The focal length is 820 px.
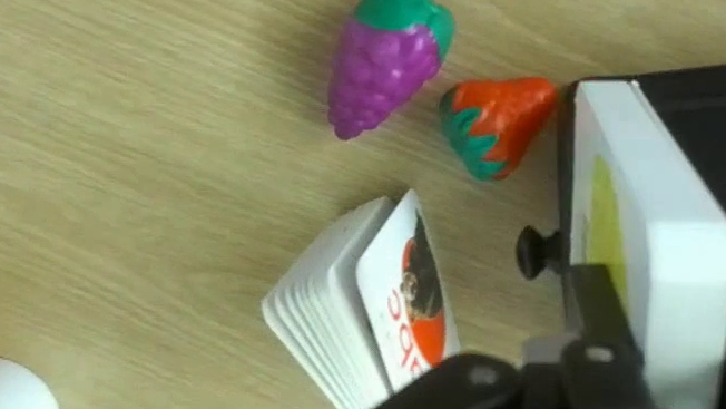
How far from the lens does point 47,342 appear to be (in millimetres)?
485

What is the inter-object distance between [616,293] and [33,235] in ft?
1.258

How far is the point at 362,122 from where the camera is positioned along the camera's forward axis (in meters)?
0.362

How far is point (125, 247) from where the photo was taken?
0.451 m

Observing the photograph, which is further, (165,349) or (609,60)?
(165,349)

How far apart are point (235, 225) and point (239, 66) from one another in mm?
82

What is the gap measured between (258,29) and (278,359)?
6.88 inches

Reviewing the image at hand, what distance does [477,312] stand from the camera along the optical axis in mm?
413

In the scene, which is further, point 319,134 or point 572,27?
point 319,134

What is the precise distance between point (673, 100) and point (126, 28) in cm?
25.6

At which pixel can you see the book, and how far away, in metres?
[663, 186], 0.141 metres

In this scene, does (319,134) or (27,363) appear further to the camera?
(27,363)

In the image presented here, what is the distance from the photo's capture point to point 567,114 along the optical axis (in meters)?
0.348

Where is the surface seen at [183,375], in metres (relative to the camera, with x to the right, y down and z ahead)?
(-0.097, 0.094, 0.471)

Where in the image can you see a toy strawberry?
(502, 120)

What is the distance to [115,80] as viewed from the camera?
16.52 inches

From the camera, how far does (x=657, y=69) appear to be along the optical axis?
1.142 feet

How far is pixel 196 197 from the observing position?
430 mm

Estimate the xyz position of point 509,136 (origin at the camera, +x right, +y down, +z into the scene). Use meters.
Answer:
(0.061, -0.029, 0.338)
